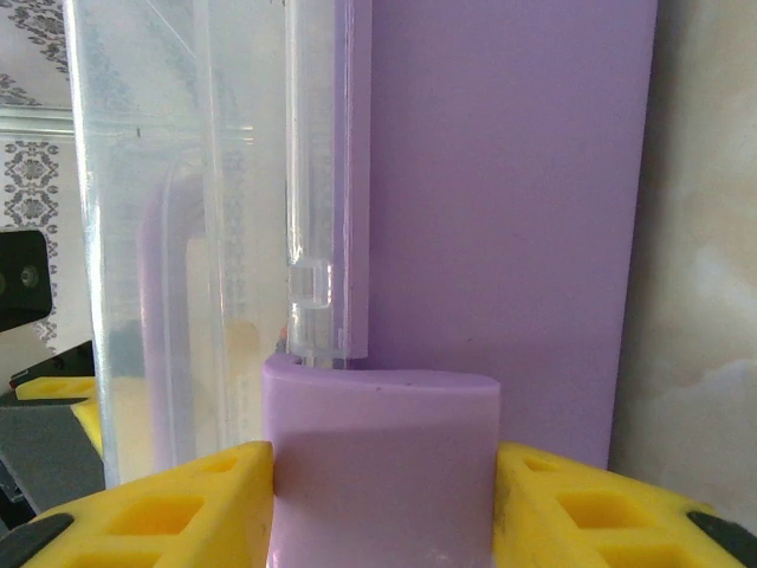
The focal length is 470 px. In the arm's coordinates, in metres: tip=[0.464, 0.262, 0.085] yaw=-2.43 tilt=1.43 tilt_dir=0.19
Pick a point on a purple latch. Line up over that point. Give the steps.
Purple latch: at (379, 450)
Where the gripper would land: (381, 464)
Offset right in the picture ≈ 0.008 m
Offset up in the picture ≈ 0.005 m
Picture right, in the arm's axes = (cos(yaw), sin(yaw)) = (cos(-2.43), sin(-2.43)) = (-0.757, -0.653)
Picture up, in the arm's axes = (-sin(yaw), cos(yaw)) = (0.653, -0.757)
Move = offset right × picture right + offset up × picture up = 0.008 × (-0.757, -0.653) + 0.005 × (0.653, -0.757) = (-0.003, -0.009) m
New position = tip + move = (0.464, 0.262) + (-0.003, -0.009) = (0.461, 0.253) m
Distance to move = √((-0.003)² + (-0.009)²) = 0.009 m
Lined up before the move (within 0.02 m)? 0.009 < 0.02, so yes
